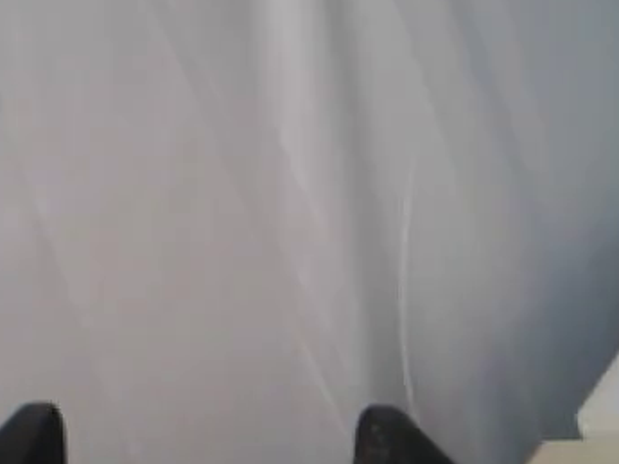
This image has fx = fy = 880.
Along the camera's viewing axis, the point at <415, 92> is 89.0 cm out.
A string stretched from the point at <460, 185> to the point at <146, 176> would measure 39.0 cm.
Between the point at <4, 362> and the point at <52, 455>, the distance is 46.1 cm.
